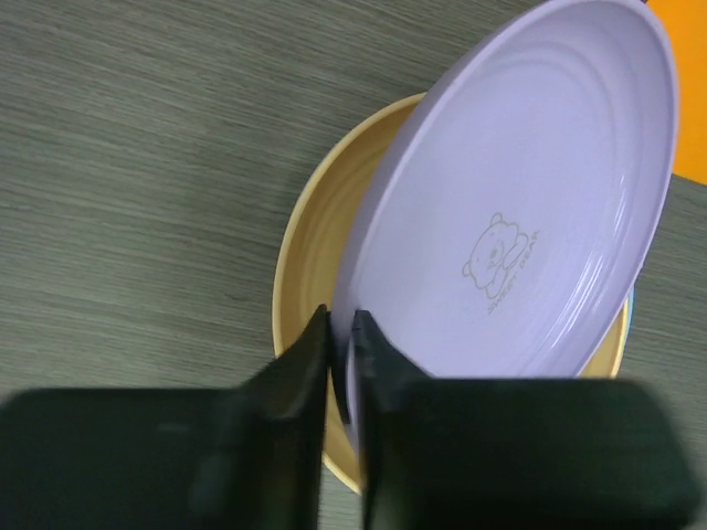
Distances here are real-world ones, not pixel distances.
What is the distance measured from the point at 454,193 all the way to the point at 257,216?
4.39 inches

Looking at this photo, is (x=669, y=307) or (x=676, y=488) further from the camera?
(x=669, y=307)

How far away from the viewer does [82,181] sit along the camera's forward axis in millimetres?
208

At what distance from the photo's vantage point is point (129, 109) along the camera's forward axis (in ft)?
0.703

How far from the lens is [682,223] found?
0.290 m

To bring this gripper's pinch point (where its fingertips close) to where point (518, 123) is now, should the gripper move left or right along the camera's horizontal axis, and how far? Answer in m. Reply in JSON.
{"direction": "right", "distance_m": 0.064}

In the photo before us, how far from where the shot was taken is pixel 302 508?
0.072 metres

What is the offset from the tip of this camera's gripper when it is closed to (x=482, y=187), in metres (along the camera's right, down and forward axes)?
(0.052, -0.049, 0.016)

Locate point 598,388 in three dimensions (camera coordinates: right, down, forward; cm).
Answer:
(2.0, 1.0, 3.6)

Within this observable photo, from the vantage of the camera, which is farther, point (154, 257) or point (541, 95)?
point (154, 257)

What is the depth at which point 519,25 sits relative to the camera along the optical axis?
12.1cm

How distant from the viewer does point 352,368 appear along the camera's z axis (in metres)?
0.126

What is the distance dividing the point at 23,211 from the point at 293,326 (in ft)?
0.459

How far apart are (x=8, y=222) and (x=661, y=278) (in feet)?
1.236

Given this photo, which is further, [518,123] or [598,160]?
[598,160]

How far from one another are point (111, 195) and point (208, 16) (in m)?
0.106

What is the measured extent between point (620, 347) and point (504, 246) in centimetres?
10.5

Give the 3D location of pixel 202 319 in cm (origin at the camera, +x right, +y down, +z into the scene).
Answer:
(-7.7, 2.7, 22.0)

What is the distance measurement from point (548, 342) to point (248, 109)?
200 mm

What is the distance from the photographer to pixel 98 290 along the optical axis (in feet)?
0.686

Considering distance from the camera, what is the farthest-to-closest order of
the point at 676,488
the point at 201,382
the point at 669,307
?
the point at 669,307, the point at 201,382, the point at 676,488

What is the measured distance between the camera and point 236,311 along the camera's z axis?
223mm

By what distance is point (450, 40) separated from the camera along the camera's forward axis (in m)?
0.255

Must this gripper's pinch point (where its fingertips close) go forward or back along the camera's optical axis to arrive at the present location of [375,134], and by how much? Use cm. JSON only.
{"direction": "forward", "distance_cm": 4.8}

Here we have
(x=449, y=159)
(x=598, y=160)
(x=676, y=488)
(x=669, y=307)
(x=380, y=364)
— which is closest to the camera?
(x=676, y=488)

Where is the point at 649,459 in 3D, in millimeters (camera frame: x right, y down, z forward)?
(22, 14, 32)

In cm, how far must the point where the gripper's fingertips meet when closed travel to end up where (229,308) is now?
9.5
